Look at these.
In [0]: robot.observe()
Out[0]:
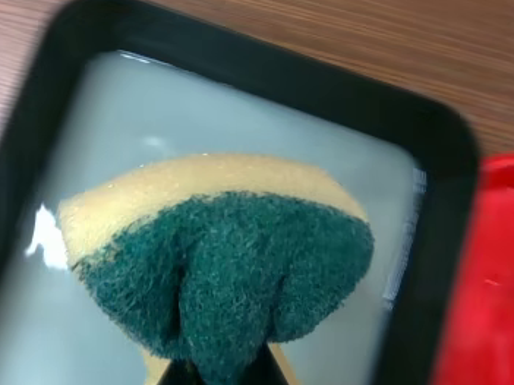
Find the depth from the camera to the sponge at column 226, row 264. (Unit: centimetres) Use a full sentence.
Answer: From the viewpoint of this photo, the sponge at column 226, row 264 is 7.8 centimetres away.
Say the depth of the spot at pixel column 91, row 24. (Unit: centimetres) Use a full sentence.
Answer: The depth at the spot at pixel column 91, row 24 is 20.3 centimetres.
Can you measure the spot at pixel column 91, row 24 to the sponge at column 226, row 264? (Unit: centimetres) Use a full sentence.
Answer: The distance from the spot at pixel column 91, row 24 to the sponge at column 226, row 264 is 16.5 centimetres.
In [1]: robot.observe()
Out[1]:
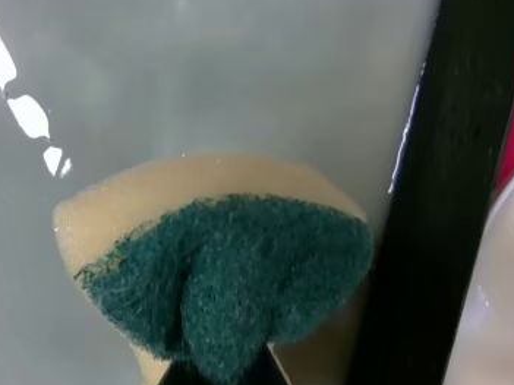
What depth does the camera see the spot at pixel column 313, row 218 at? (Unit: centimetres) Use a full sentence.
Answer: The distance from the camera to the spot at pixel column 313, row 218 comes out to 8.8 centimetres.
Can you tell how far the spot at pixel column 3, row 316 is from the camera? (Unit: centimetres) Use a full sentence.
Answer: From where the picture was taken, the spot at pixel column 3, row 316 is about 14.0 centimetres away.
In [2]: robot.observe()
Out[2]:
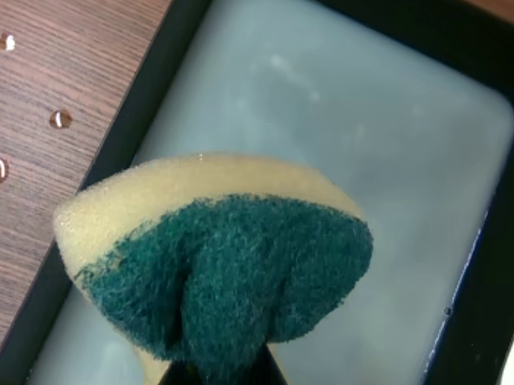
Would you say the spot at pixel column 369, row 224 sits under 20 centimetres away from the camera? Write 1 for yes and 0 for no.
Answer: 0
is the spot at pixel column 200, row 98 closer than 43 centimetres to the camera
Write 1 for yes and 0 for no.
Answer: 1
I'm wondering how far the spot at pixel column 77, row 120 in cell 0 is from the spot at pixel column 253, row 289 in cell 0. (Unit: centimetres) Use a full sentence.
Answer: Measured point to point, the spot at pixel column 253, row 289 in cell 0 and the spot at pixel column 77, row 120 in cell 0 are 17.0 centimetres apart.
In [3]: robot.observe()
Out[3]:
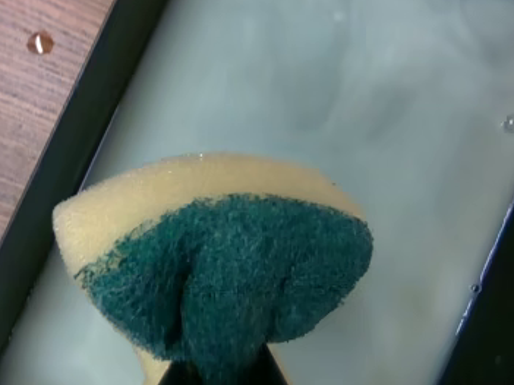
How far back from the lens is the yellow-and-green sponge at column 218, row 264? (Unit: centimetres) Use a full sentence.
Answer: Measured from the camera, the yellow-and-green sponge at column 218, row 264 is 7.4 centimetres away.
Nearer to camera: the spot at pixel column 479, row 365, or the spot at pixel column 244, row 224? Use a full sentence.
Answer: Of the spot at pixel column 479, row 365 and the spot at pixel column 244, row 224, the one in front from the camera's view is the spot at pixel column 244, row 224.
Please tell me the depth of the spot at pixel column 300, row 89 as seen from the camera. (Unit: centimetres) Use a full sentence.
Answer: Seen from the camera, the spot at pixel column 300, row 89 lies at a depth of 20.2 centimetres.
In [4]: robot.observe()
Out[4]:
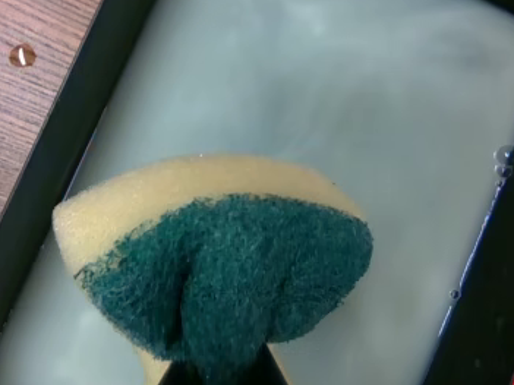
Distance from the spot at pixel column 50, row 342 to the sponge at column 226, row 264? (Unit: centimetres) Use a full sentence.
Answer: Taking depth into account, the sponge at column 226, row 264 and the spot at pixel column 50, row 342 are 14.3 centimetres apart.
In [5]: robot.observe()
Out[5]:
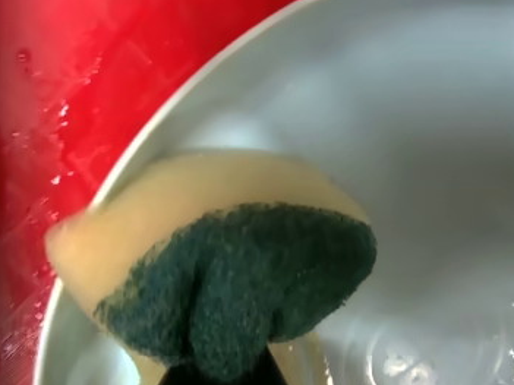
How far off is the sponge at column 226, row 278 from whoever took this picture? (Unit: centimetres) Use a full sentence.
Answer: The distance from the camera to the sponge at column 226, row 278 is 7.8 centimetres.
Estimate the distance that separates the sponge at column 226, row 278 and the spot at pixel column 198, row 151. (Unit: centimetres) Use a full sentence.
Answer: The estimated distance from the spot at pixel column 198, row 151 to the sponge at column 226, row 278 is 3.2 centimetres.
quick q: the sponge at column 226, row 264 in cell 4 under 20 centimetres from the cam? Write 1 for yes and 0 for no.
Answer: 1
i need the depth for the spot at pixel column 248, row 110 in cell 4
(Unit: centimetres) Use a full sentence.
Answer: The camera is separated from the spot at pixel column 248, row 110 in cell 4 by 20.2 centimetres.
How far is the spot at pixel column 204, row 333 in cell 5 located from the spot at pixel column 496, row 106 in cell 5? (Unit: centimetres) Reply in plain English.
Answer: Straight-line distance, the spot at pixel column 204, row 333 in cell 5 to the spot at pixel column 496, row 106 in cell 5: 8.6 centimetres.
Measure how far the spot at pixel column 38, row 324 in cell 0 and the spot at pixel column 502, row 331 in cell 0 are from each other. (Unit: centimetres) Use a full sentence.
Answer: The segment joining the spot at pixel column 38, row 324 in cell 0 and the spot at pixel column 502, row 331 in cell 0 has a length of 21.4 centimetres.
